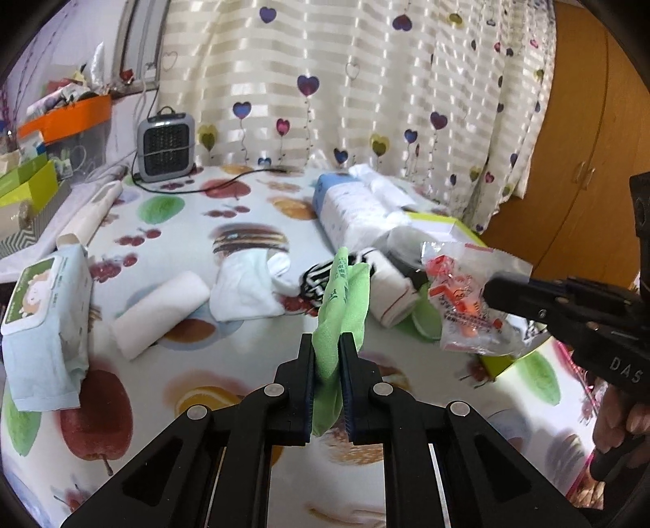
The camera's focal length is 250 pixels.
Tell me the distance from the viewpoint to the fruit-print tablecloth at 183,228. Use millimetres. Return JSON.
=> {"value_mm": 294}
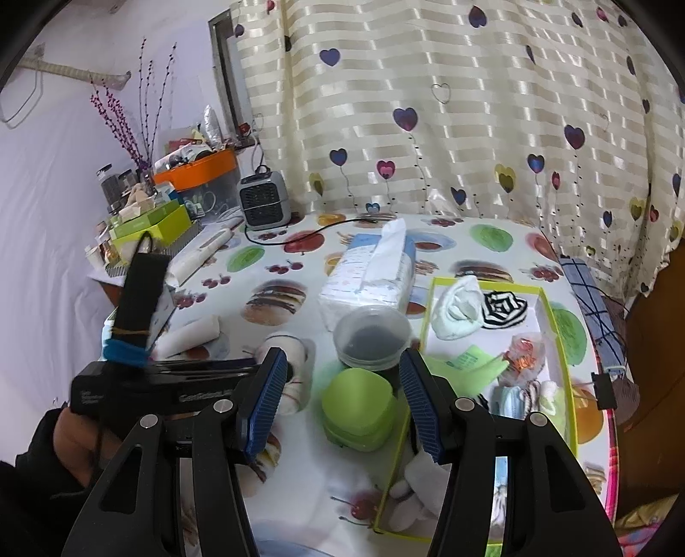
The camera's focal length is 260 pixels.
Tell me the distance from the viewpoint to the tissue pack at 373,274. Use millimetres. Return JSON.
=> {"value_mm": 255}
